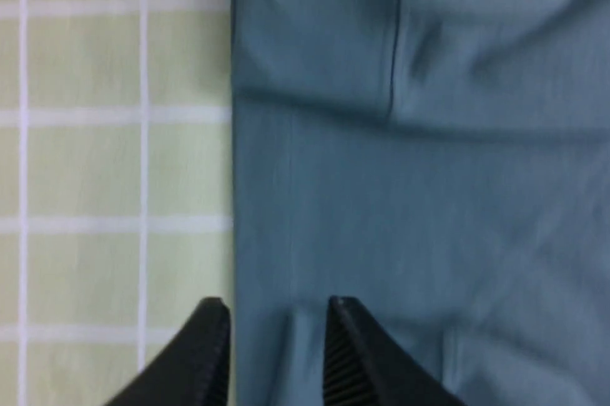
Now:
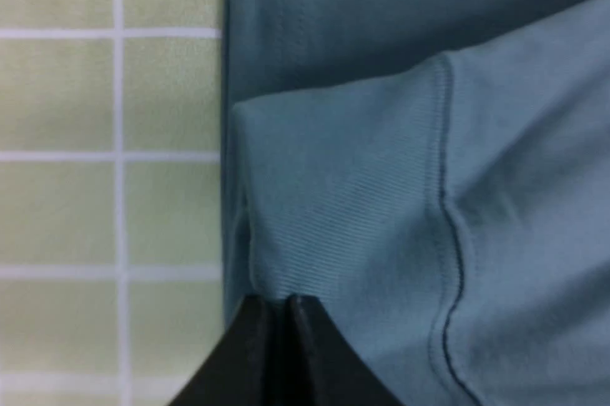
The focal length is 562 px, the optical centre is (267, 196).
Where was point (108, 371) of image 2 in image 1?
[127, 217]
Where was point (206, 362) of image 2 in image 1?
on the gripper
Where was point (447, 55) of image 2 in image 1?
out of view
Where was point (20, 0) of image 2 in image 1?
out of view
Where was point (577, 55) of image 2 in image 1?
out of view
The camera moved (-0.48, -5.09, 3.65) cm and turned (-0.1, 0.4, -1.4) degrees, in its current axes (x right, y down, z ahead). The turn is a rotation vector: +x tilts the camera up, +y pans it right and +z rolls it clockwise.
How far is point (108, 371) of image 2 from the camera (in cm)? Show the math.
Same point in image 1: (127, 217)
Lens distortion: small
With the camera's turn undone = (127, 217) rotated by (0.1, -0.4, 1.4) degrees = (122, 213)
Disparity in y = 213 - 371 = -158 px
Pixels from centre = 213 - 196 = 17 px
Depth = (focal length * move down - pixels from centre * move ahead) / disparity = (562 * (-5.09) - 17 * 3.65) / (-158) = (-2860.58 - 62.05) / (-158) = -2922.63 / (-158) = 18.5 cm
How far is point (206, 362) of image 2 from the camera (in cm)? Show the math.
Same point in image 1: it moves with the camera, so can't triangulate
Estimated depth ≈ 8.8 cm
